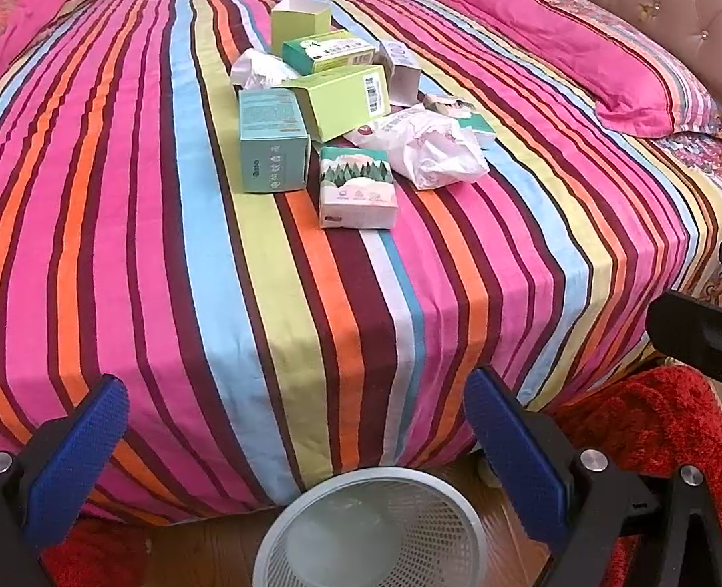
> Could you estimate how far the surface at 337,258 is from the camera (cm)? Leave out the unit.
26.8
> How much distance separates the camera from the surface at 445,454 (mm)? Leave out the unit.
457
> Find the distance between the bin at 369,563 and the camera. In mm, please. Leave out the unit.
543
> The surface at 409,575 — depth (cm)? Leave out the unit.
48.4
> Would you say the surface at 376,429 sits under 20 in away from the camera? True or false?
True.
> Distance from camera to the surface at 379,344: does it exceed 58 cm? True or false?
False.
